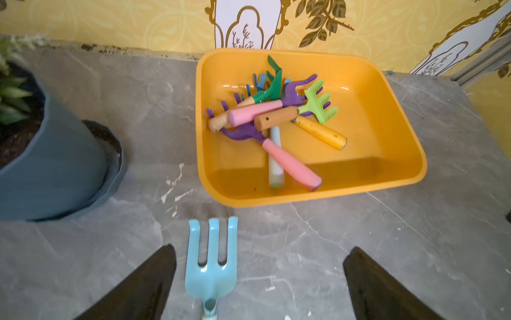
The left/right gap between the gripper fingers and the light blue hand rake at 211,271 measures 58 millimetres to the left.
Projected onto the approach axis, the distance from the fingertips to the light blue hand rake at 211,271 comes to 81 millimetres.
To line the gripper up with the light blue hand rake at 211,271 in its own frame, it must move 143 millimetres down.
